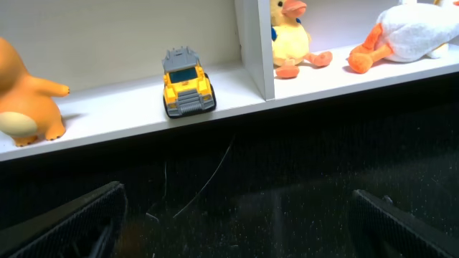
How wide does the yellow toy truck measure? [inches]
Roughly 2.1 in.
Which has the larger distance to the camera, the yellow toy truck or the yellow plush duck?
The yellow plush duck.
